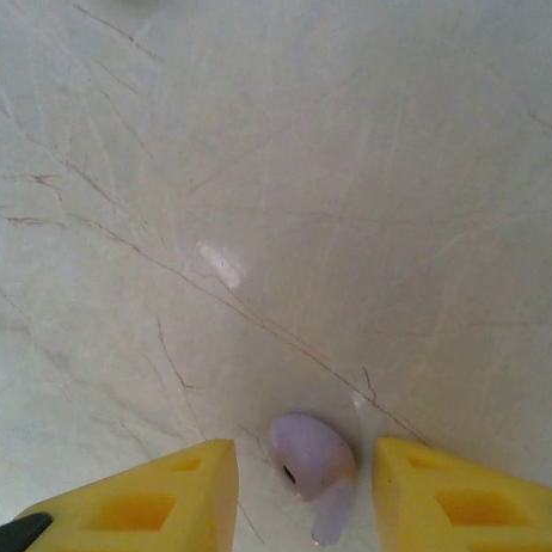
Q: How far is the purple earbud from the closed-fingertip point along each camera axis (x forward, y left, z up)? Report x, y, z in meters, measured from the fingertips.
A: (-0.005, -0.002, 0.003)
